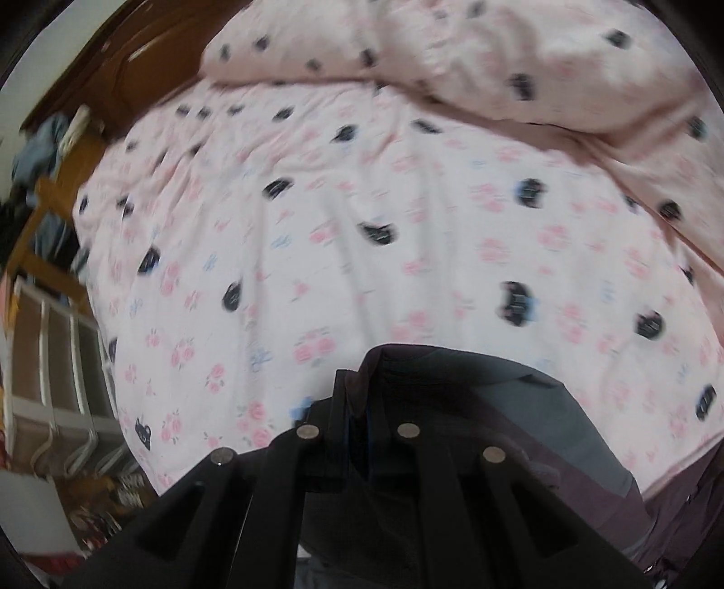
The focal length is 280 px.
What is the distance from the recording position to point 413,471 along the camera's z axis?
0.062 m

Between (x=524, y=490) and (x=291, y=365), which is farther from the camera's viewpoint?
(x=291, y=365)

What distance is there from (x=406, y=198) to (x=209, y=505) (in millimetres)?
239

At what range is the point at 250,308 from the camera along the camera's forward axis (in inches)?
8.24

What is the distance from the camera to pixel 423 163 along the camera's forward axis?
0.769 ft

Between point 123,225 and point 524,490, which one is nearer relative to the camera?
point 524,490

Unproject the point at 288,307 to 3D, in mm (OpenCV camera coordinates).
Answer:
(-51, 1, 206)

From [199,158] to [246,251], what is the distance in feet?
0.655

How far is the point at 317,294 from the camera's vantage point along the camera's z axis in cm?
20.7

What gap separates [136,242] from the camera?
0.249 metres

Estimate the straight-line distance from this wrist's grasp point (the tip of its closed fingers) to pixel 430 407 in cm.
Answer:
5.0

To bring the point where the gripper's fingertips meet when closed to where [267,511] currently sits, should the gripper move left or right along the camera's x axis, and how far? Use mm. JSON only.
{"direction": "left", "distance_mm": 20}

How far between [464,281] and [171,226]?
11.84 inches

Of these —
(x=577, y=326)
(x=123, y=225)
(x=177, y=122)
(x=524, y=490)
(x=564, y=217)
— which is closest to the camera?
(x=524, y=490)

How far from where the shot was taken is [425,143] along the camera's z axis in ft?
0.796

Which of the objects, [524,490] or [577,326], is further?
[577,326]

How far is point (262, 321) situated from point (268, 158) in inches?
7.99

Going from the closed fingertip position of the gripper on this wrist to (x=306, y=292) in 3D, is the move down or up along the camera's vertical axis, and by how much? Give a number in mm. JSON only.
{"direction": "up", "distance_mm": 47}

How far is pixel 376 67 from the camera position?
0.897ft

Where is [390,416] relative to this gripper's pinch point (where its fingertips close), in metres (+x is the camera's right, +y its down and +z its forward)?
(0.010, -0.001, -0.046)

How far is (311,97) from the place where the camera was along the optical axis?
322 mm

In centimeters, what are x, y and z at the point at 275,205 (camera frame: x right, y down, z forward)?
(-7.9, -9.9, 25.5)

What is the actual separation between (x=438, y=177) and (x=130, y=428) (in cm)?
37.6

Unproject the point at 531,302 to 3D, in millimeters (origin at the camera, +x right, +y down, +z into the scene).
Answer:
(126, -2, 171)

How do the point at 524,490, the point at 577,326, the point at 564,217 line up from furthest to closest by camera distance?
1. the point at 564,217
2. the point at 577,326
3. the point at 524,490

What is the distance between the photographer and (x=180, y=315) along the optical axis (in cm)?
21.6

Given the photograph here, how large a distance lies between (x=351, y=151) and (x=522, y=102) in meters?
0.198
